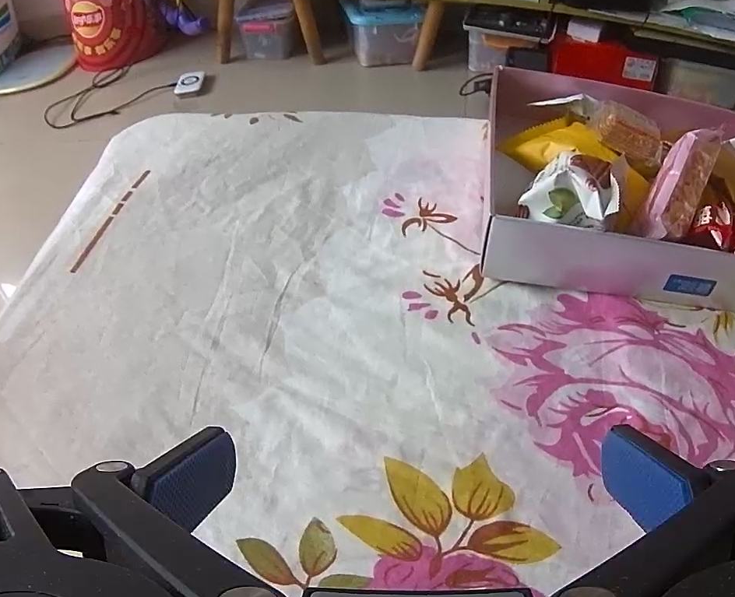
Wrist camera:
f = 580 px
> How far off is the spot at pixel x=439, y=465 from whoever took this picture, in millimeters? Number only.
262
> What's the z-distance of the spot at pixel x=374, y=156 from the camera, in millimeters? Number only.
426
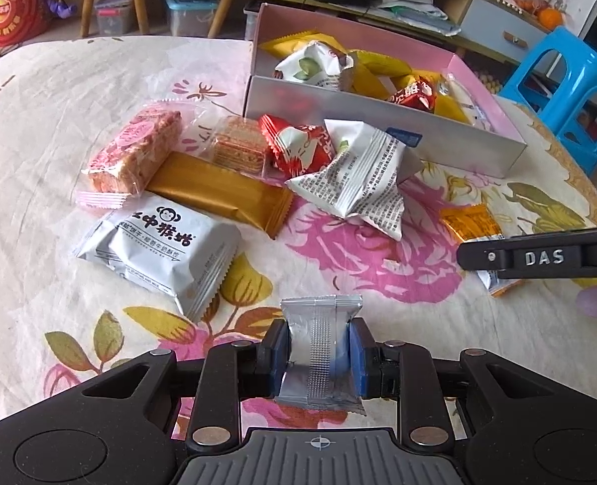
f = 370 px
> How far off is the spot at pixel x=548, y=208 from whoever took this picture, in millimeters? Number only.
315
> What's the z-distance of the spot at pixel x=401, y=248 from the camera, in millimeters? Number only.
230
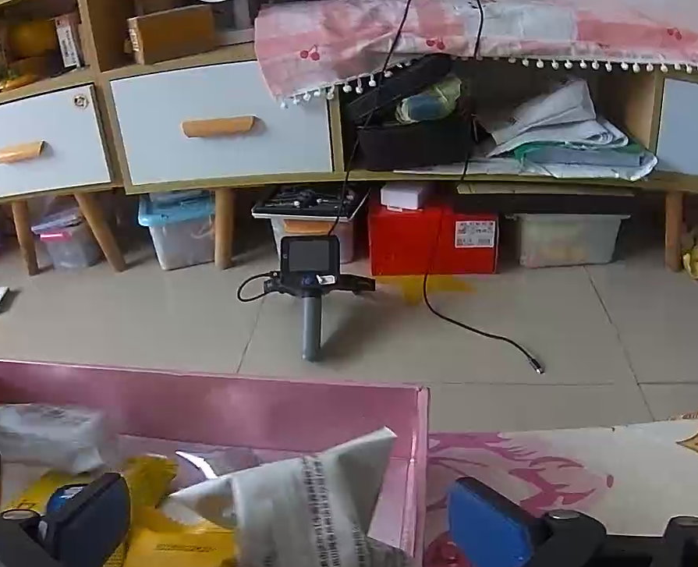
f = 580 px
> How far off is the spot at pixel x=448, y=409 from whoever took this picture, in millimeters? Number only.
757
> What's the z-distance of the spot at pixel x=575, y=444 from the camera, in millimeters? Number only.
266
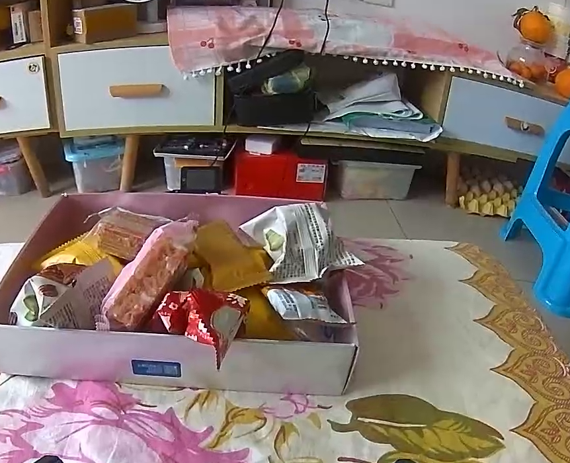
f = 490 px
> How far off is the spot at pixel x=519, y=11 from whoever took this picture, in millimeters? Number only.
1274
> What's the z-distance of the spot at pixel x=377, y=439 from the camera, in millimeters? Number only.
286
